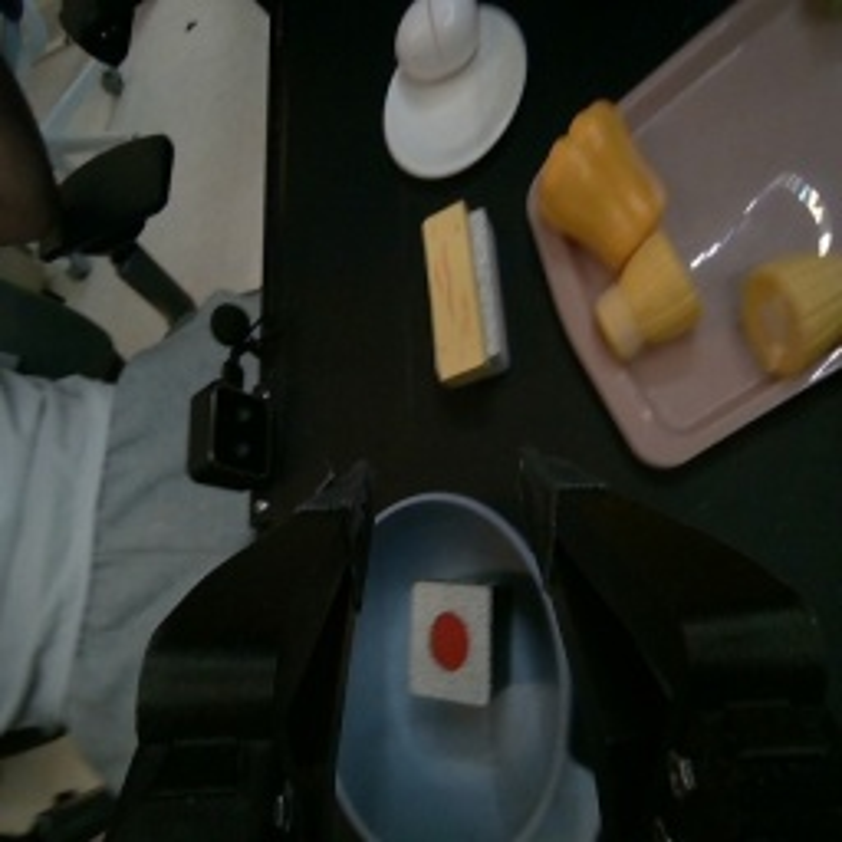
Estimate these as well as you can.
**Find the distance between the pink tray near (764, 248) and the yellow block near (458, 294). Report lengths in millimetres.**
roughly 153mm

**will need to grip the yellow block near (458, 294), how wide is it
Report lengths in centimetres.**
That'd be about 3.9cm.

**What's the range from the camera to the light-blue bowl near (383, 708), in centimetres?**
Close to 27.5cm.

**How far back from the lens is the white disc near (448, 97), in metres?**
Around 0.353m.

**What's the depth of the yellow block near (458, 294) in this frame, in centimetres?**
About 29.0cm.

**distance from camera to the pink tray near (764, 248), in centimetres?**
Somewhere near 25.1cm.

